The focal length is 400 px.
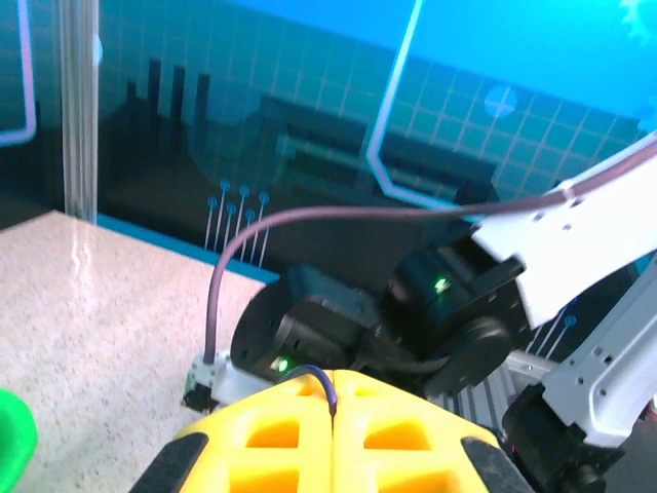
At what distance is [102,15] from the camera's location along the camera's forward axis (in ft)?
2.050

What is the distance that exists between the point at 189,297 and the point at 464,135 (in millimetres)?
476

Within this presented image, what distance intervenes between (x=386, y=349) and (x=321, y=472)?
0.176 meters

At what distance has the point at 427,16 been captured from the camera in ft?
1.763

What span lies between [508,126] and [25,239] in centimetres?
75.7

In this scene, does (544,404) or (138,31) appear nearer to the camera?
(544,404)

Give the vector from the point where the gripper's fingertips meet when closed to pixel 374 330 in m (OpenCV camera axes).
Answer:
(0.025, 0.014, 0.136)

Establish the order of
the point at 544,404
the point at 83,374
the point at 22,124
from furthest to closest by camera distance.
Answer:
the point at 22,124
the point at 83,374
the point at 544,404

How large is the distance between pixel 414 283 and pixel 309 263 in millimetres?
473

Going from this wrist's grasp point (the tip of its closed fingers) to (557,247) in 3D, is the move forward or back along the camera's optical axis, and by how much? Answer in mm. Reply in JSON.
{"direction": "forward", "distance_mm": 134}

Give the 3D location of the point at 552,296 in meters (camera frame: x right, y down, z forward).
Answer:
(0.134, 0.030, 0.237)

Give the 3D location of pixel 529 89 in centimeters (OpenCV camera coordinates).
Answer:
(27.7, -21.6, 54.7)

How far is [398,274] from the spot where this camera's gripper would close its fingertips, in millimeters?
185

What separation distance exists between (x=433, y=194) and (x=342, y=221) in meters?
0.155

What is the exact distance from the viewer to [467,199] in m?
0.620

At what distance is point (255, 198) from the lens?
0.693 meters

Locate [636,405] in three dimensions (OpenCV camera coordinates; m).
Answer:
(0.256, 0.132, 0.328)

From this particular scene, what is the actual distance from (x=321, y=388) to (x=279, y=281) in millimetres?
158

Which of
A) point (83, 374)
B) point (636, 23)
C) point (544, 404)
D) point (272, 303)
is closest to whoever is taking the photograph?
point (272, 303)

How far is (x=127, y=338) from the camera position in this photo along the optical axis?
1.636 feet

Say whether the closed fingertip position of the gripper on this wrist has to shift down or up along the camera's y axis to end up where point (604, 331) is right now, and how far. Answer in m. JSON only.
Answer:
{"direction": "down", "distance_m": 0.041}

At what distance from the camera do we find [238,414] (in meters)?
0.070

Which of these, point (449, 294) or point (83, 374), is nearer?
point (449, 294)

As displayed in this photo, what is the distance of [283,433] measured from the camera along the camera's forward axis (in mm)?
72

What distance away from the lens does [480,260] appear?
24.7cm

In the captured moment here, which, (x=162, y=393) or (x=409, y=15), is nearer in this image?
(x=162, y=393)

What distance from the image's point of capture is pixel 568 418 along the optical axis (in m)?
0.343
